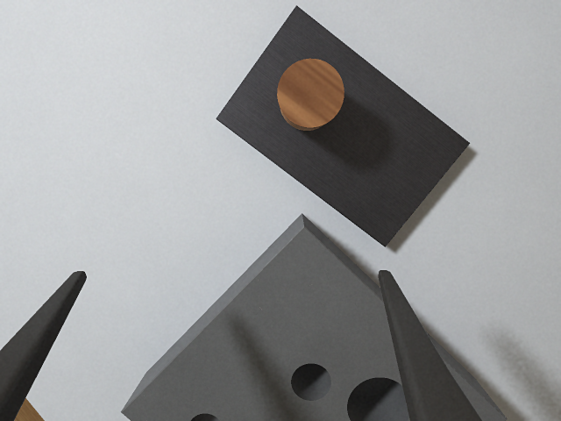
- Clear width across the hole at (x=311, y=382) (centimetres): 2.0
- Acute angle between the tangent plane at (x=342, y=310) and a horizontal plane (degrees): 0
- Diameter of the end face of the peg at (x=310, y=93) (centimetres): 2.8
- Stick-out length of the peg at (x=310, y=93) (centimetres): 3.7
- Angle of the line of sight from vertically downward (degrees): 9
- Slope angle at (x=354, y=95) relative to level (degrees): 0
